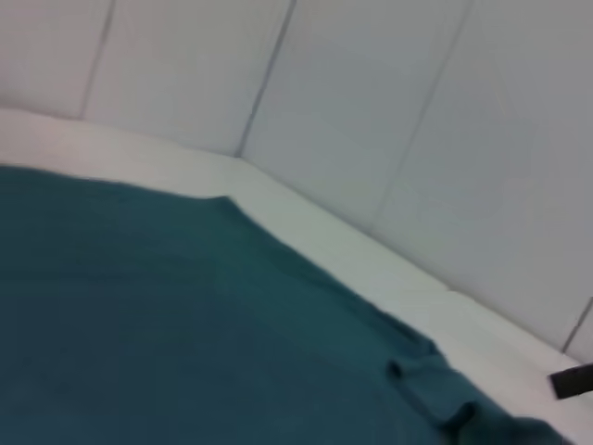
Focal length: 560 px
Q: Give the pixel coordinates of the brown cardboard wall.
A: Not in frame
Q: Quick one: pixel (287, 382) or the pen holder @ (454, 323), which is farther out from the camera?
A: Not visible
Q: Locate the white panelled wall with one point.
A: (371, 110)
